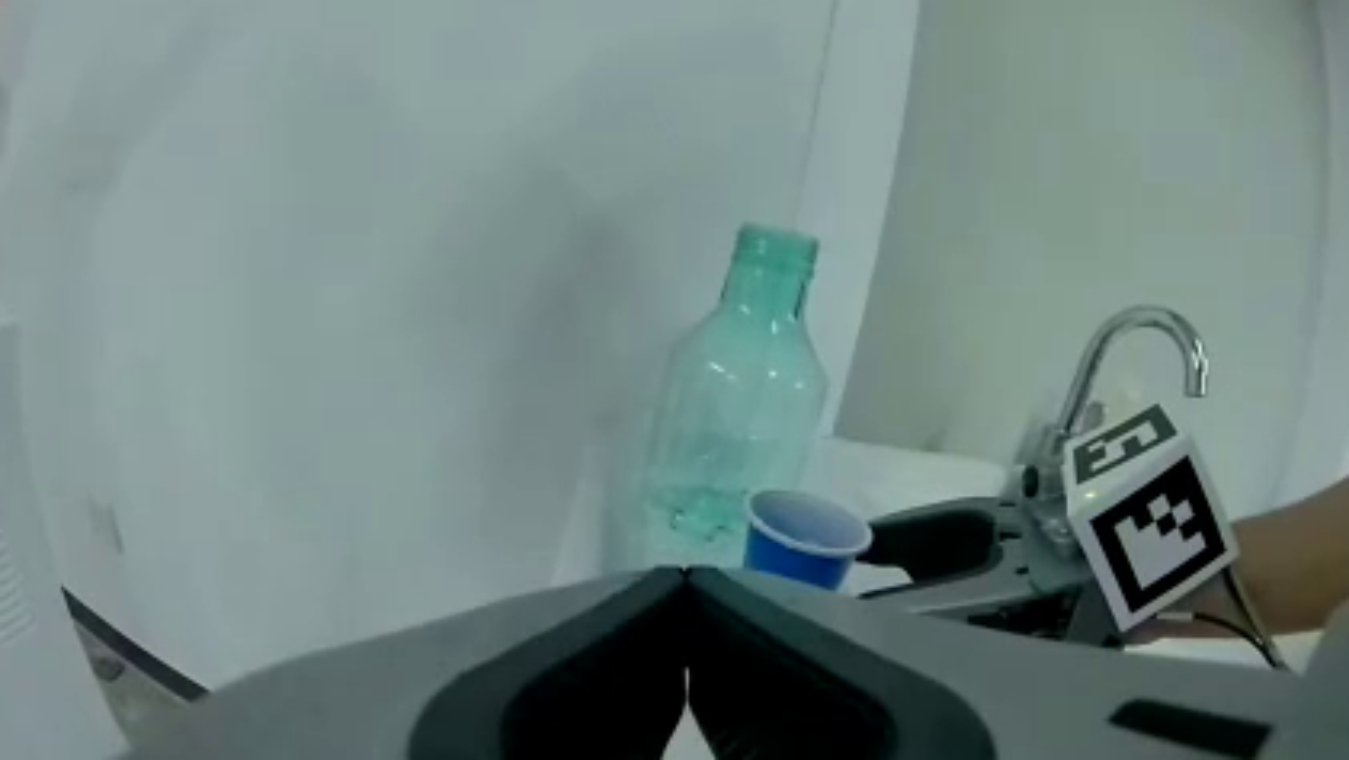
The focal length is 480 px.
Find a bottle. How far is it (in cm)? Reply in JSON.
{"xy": [748, 386], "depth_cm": 33.4}
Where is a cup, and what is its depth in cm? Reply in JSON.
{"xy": [818, 549], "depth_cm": 23.1}
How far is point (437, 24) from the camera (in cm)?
43.5
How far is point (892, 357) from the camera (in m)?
0.66
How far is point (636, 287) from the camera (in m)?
0.48
